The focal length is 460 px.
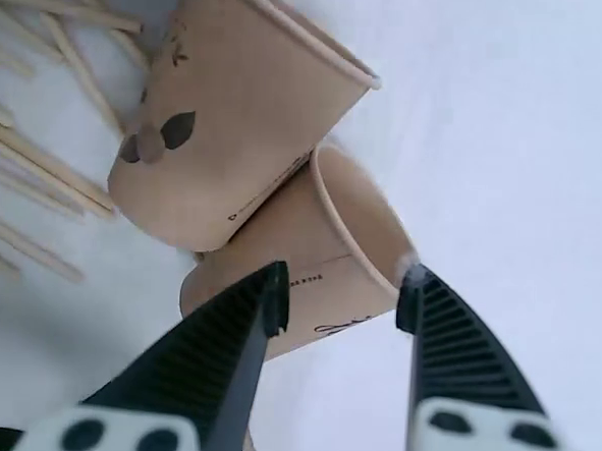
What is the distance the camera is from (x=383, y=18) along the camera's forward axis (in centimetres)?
18.5

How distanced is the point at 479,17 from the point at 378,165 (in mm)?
71

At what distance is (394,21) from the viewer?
185mm

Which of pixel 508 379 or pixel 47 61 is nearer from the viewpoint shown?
pixel 508 379

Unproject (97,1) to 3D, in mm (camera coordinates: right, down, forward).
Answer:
(-82, -90, 185)

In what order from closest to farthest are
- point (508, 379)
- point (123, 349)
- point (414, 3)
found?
point (508, 379) → point (414, 3) → point (123, 349)

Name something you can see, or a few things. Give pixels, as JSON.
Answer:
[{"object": "spotted cup", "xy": [226, 111]}]

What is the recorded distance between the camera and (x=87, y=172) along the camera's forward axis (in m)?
0.216

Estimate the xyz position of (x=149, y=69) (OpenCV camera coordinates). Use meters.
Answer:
(-0.064, -0.066, 0.195)

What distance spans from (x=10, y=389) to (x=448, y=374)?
0.280 metres

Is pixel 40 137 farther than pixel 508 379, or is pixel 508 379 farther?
pixel 40 137

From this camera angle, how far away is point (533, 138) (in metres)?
0.203

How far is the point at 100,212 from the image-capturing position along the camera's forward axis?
0.736 ft

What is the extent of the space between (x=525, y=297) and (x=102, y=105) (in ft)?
0.731

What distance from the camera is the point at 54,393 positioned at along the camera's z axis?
27.5 cm

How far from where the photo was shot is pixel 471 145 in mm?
205

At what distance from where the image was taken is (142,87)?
0.199 m

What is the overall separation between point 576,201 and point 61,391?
0.966 feet
